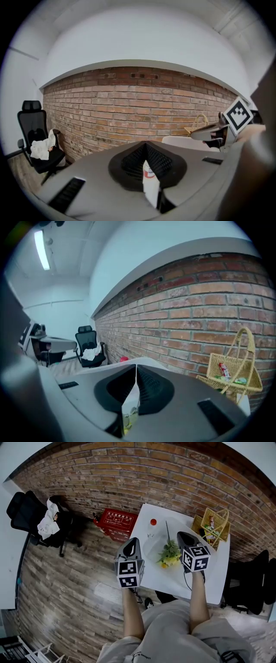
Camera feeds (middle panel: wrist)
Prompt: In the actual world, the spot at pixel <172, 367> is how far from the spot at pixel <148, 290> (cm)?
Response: I get 53.5 centimetres.

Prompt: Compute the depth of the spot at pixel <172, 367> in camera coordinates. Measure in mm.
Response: Roughly 355 millimetres from the viewpoint.

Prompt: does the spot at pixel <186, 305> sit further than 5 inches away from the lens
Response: Yes

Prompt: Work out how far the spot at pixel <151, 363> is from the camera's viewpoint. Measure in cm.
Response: It's 19.6 centimetres away.

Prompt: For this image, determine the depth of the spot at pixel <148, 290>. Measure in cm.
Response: Depth: 39.6 centimetres.

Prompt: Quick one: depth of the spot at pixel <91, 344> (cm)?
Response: Looks like 128.9 centimetres.

